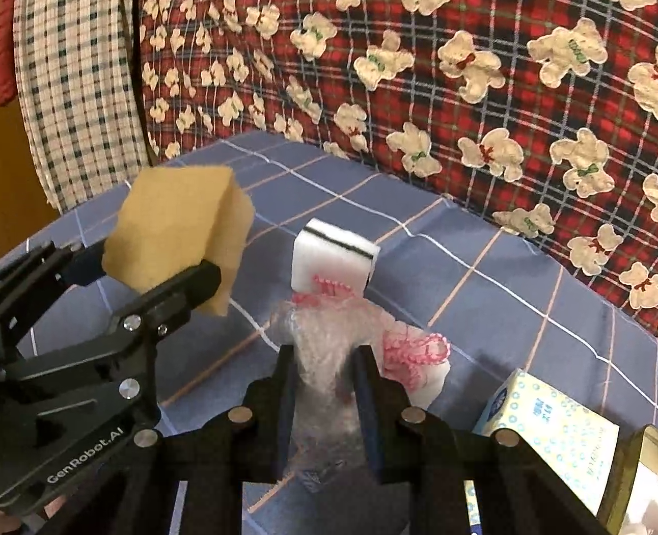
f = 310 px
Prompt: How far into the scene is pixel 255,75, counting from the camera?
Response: 19 inches

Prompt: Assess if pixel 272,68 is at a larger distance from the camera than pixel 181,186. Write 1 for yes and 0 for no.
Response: 1

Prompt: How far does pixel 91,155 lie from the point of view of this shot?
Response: 27 inches

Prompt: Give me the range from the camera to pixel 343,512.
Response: 5 inches

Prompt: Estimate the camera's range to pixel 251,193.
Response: 14 inches

